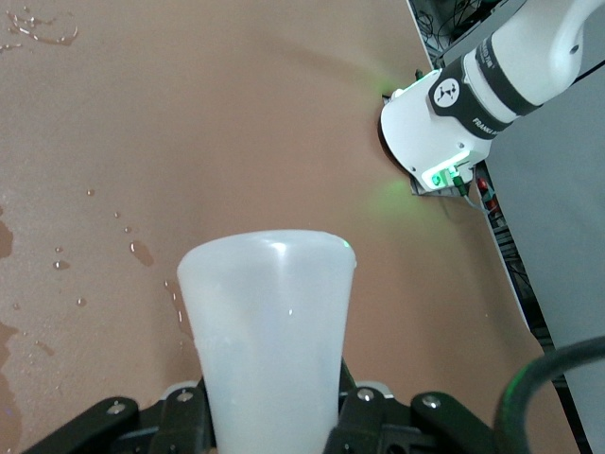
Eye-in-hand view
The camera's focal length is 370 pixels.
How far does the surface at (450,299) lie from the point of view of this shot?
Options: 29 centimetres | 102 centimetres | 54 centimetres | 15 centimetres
54 centimetres
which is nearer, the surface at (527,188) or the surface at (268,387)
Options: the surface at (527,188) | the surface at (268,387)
the surface at (268,387)
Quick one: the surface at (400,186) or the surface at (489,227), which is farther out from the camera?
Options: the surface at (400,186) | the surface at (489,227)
the surface at (489,227)
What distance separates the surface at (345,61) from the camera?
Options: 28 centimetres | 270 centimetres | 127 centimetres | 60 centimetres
60 centimetres
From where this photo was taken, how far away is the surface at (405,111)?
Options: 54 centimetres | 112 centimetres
54 centimetres
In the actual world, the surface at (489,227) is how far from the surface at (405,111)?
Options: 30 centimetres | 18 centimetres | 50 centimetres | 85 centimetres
30 centimetres
